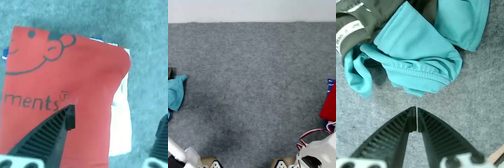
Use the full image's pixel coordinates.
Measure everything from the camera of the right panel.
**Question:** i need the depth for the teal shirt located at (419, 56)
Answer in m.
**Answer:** I'd estimate 0.206 meters.

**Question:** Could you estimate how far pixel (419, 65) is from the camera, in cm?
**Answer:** I'd estimate 20.4 centimeters.

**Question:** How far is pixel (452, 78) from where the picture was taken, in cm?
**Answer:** The depth is 22.2 centimeters.

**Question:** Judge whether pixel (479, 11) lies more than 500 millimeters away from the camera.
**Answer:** no

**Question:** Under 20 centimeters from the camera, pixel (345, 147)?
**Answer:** no

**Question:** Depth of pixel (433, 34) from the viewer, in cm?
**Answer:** 19.7 centimeters or so.

